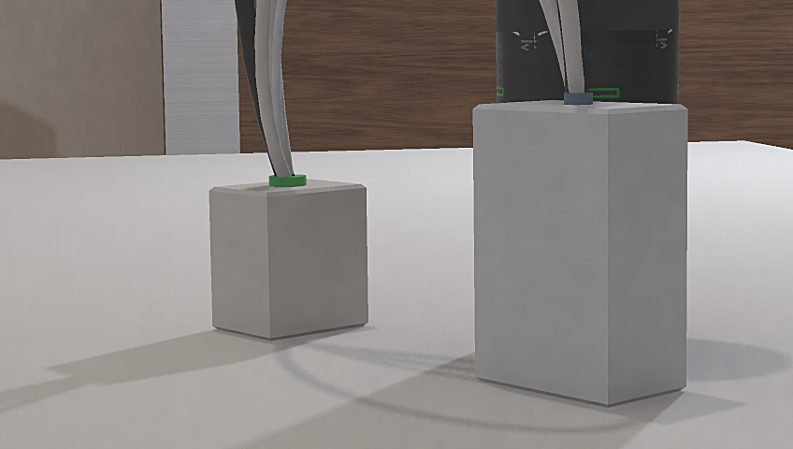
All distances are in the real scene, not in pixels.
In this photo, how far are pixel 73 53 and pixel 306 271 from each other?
3249 mm

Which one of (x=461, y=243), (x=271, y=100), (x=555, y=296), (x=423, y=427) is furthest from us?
(x=461, y=243)

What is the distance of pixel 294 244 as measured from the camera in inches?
34.58

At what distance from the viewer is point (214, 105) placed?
3.191 metres

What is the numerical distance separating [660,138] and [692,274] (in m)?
0.378

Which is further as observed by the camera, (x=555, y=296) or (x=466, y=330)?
(x=466, y=330)

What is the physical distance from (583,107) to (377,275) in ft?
1.311

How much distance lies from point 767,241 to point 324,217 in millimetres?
463

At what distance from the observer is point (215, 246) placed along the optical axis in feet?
2.961

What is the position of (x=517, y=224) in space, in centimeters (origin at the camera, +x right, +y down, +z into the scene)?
(5.2, 0.0, 74.2)

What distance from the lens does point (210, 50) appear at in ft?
10.429

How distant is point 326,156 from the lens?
6.878 feet

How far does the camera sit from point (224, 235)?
895 mm

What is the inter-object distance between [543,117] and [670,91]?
0.372ft

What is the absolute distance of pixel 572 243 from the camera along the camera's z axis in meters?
0.718

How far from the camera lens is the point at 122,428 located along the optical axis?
689mm

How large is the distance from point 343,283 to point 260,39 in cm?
14.6

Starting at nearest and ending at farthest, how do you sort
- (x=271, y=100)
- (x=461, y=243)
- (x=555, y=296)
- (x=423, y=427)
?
(x=423, y=427)
(x=555, y=296)
(x=271, y=100)
(x=461, y=243)

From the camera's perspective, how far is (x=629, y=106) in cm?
72.1

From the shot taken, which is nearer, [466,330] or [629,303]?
[629,303]

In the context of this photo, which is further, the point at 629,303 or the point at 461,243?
the point at 461,243

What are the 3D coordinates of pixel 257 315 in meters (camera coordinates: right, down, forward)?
(-0.071, 0.047, 0.879)

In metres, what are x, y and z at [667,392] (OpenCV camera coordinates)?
(0.116, 0.072, 0.737)
